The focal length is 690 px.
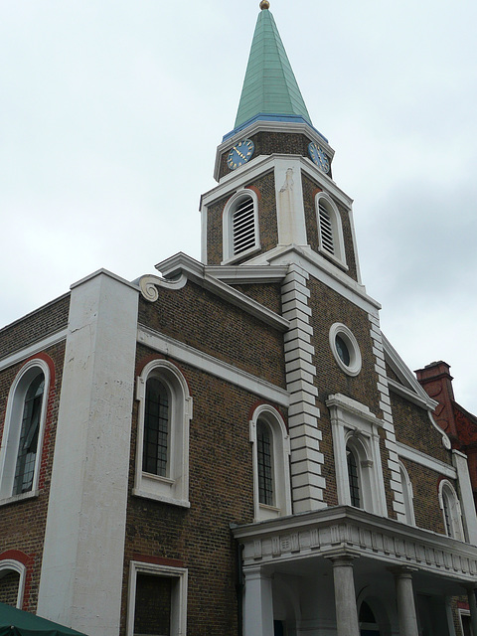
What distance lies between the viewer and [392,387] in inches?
901

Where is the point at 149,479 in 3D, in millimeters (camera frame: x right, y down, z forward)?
(-1772, 3217, 13719)

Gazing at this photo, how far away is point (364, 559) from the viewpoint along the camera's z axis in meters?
13.9

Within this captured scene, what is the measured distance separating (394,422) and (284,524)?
956 centimetres

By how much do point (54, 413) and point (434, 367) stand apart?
25.5 metres

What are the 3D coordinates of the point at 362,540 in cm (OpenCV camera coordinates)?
(243, 436, 1352)

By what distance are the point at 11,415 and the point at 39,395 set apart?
0.77 m

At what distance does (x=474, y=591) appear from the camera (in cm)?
1752

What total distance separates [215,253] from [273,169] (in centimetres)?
351

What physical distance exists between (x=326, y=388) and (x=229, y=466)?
469 cm

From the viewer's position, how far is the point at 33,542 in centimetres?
1250

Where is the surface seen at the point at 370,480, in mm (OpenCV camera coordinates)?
(3722, 4593, 19469)

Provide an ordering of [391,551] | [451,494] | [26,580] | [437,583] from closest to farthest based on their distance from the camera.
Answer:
[26,580] < [391,551] < [437,583] < [451,494]

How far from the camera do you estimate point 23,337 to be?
15.6 metres

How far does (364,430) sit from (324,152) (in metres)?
11.3

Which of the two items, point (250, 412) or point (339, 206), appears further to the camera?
point (339, 206)

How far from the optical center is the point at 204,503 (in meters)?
14.5

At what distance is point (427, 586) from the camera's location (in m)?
18.2

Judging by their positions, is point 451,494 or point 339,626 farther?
point 451,494

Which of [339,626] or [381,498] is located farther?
[381,498]

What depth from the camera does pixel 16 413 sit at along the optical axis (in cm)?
1514

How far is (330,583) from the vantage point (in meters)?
16.0

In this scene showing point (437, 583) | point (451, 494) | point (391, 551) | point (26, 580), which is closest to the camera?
point (26, 580)
